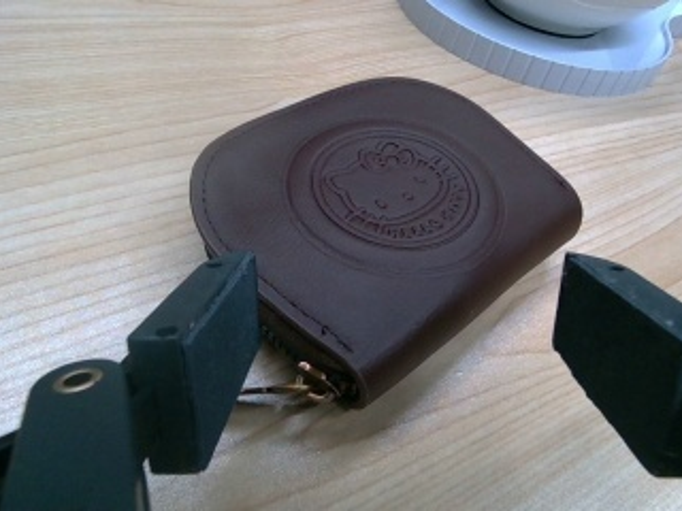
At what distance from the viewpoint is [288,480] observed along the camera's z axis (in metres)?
0.11

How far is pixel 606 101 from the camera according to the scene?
239 millimetres

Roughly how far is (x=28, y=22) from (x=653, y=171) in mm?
285

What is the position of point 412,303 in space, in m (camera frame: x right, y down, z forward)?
(0.018, 0.012, 0.114)

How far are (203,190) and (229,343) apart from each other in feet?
0.18

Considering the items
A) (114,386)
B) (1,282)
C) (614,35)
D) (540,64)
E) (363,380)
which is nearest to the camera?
(114,386)

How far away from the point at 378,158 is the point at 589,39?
0.19 meters

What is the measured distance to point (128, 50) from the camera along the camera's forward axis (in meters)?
0.20

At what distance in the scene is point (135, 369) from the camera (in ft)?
0.22

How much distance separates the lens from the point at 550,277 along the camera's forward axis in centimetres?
15.7

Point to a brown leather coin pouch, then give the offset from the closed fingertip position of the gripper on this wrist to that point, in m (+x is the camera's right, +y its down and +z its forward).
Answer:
(386,218), offset (-0.003, -0.018, 0.015)

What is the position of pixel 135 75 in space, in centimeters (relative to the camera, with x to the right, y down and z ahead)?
(-8.4, -7.4, 19.3)

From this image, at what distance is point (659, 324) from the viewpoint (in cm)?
6.7

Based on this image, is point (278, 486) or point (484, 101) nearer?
point (278, 486)

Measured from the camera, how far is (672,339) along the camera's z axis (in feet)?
0.21

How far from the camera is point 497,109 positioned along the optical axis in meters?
0.22

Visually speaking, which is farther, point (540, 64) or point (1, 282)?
point (540, 64)
